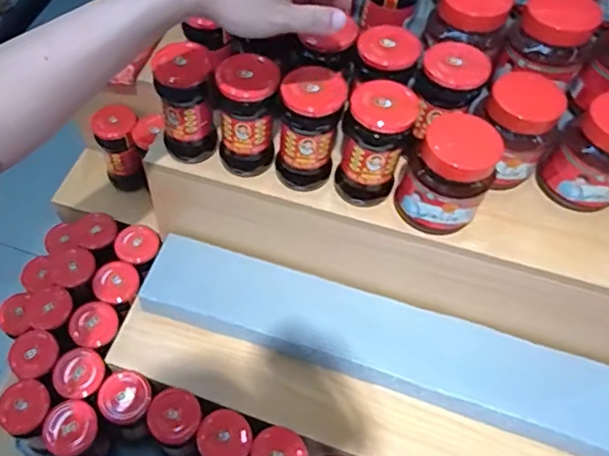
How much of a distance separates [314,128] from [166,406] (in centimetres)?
38.8

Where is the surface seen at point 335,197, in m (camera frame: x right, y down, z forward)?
(0.031, -0.036, 0.651)

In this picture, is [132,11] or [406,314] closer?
[132,11]

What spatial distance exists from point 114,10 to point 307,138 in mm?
256

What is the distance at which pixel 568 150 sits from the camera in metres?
0.63

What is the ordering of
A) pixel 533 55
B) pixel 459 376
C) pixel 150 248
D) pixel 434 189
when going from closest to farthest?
pixel 434 189 < pixel 533 55 < pixel 459 376 < pixel 150 248

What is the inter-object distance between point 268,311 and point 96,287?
249 mm

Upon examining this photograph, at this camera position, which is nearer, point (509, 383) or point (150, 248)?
point (509, 383)

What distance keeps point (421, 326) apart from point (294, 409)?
0.639ft

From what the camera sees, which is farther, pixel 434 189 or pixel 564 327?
pixel 564 327

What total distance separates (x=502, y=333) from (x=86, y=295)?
56.1 cm

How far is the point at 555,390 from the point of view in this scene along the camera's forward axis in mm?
712

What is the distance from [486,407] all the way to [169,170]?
47.3 cm

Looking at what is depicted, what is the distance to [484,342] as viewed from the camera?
74.2cm

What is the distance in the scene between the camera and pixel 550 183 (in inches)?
25.88

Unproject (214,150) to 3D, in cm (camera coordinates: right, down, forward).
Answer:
(-11.3, -9.4, 65.7)

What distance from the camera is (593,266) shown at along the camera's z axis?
0.64 metres

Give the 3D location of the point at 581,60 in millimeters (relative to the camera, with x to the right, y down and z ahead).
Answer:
(292, -182, 640)

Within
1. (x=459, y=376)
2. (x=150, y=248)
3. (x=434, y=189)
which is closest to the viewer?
(x=434, y=189)

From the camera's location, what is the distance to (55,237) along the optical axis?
0.84m

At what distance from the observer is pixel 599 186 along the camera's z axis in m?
0.62

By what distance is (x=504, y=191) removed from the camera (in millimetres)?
671

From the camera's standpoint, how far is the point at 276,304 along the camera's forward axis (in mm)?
730
